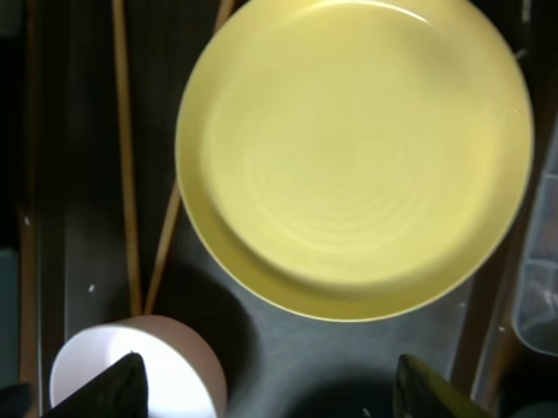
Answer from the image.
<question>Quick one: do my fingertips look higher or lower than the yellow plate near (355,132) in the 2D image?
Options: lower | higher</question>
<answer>lower</answer>
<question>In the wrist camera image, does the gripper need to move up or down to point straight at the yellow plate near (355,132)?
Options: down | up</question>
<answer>up</answer>
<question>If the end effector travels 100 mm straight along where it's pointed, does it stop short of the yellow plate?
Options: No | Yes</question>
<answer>Yes</answer>
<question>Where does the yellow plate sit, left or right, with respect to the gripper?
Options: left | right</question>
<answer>right</answer>
